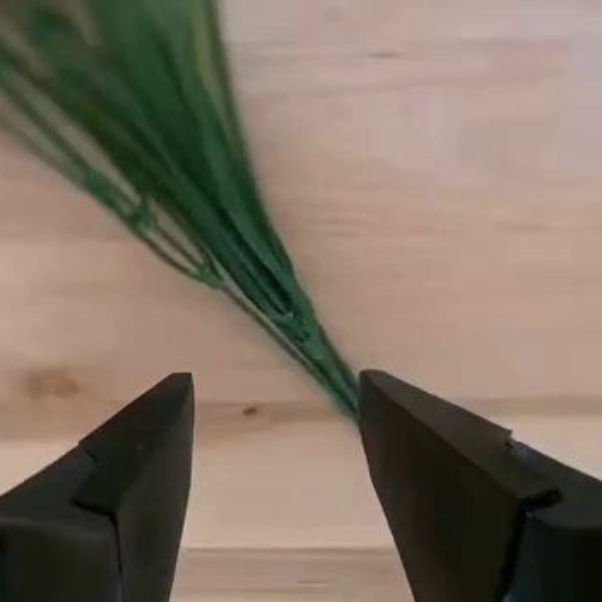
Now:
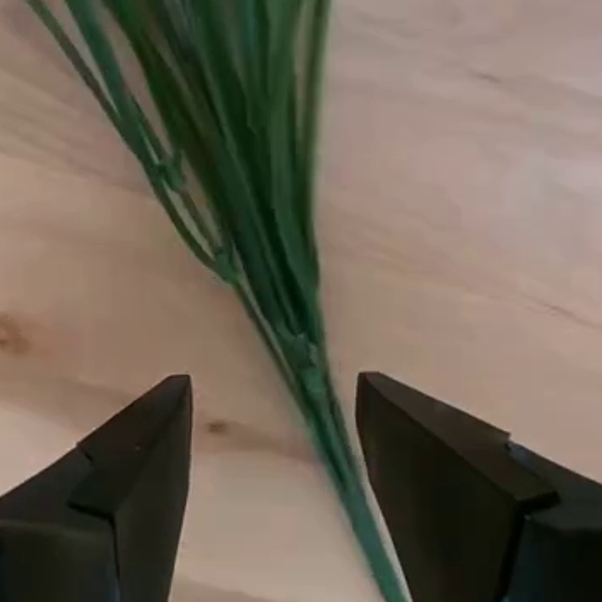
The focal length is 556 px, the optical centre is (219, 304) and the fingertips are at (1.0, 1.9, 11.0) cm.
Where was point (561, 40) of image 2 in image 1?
[432, 3]
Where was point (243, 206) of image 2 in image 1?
[209, 225]
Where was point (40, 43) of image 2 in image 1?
[12, 148]
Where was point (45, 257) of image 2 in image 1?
[72, 313]
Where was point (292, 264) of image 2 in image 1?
[265, 258]
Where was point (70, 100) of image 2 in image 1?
[51, 184]
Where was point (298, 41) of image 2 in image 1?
[207, 82]
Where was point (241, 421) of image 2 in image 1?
[269, 400]
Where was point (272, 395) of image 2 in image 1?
[287, 372]
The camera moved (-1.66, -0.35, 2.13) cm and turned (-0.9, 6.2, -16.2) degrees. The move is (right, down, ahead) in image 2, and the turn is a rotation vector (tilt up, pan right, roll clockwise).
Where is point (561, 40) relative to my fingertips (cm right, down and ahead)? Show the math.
Same point in image 1: (432, 3)
Lens distortion: small
With the camera's turn undone = (432, 3) rotated by (0.9, -6.2, 16.2) degrees = (440, 66)
Disparity in x = 440 - 561 = -121 px
Pixels from centre = 440 - 219 = 221 px
Depth = (focal length * move right - pixels from centre * move ahead) / disparity = (556 * (-1.66) - 221 * 2.13) / (-121) = (-922.96 - 470.73) / (-121) = -1393.69 / (-121) = 11.5 cm
Right of the camera = (x - centre x) * depth / focal length = (561 - 219) * 11.5 / 556 = 7.1 cm
Down from the camera = (y - centre y) * depth / focal length = (40 - 304) * 11.5 / 556 = -5.5 cm
Offset = (right, down, depth) - fingertips = (7.1, -5.5, 11.5) - (1.0, 1.9, 11.0) = (6.1, -7.4, 0.5) cm
Would closing now pinch that exact spot? no
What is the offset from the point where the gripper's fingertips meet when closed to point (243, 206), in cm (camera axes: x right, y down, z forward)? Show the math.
Same point in image 1: (209, 225)
Lens distortion: small
With the camera's turn undone = (209, 225) rotated by (0.9, -6.2, 16.2) degrees = (173, 208)
Disparity in x = 173 - 243 = -70 px
Pixels from centre = 173 - 219 = -46 px
Depth = (focal length * move right - pixels from centre * move ahead) / disparity = (556 * (-1.66) - (-46) * 2.13) / (-70) = (-922.96 - (-97.98)) / (-70) = -824.98 / (-70) = 11.8 cm
Right of the camera = (x - centre x) * depth / focal length = (243 - 219) * 11.8 / 556 = 0.5 cm
Down from the camera = (y - centre y) * depth / focal length = (206 - 304) * 11.8 / 556 = -2.1 cm
Offset = (right, down, depth) - fingertips = (0.5, -2.1, 11.8) - (1.0, 1.9, 11.0) = (-0.5, -4.0, 0.8) cm
Would closing now pinch that exact spot? no
